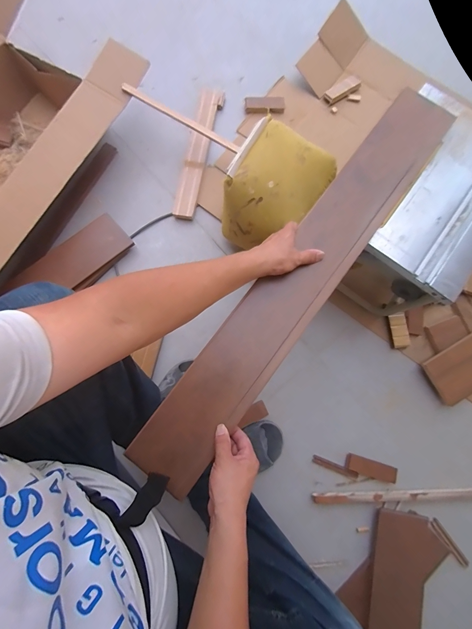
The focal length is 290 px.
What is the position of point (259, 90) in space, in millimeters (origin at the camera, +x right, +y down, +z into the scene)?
(84, -792, 1011)

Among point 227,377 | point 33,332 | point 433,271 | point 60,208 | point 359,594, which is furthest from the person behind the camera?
point 60,208

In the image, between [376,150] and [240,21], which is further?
[240,21]

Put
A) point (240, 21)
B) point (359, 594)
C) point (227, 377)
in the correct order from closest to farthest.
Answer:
point (227, 377) → point (359, 594) → point (240, 21)

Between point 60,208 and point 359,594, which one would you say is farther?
point 60,208

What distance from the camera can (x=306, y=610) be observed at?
38.0cm

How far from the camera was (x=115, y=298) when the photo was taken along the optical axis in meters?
0.34

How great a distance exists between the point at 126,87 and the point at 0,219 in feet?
1.61

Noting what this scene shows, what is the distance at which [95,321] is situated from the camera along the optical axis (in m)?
0.31

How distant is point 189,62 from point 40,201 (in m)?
0.74

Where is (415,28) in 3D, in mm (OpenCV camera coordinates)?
(724, -1155, 1154)

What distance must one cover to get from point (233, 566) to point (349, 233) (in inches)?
21.87

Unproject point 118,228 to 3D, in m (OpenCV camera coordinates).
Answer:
(-0.340, -0.250, 0.829)

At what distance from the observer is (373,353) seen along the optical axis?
814 mm

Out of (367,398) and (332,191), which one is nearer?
(332,191)

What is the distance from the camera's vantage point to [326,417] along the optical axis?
0.80 metres

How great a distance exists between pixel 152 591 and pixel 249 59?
141.0 centimetres

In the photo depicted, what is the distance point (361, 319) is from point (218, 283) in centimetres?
60.1

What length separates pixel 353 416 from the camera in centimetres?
79.2

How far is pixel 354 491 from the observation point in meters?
0.75

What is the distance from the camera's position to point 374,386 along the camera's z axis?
80.5 cm

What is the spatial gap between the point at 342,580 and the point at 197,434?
625mm

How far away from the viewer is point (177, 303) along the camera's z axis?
0.38 meters
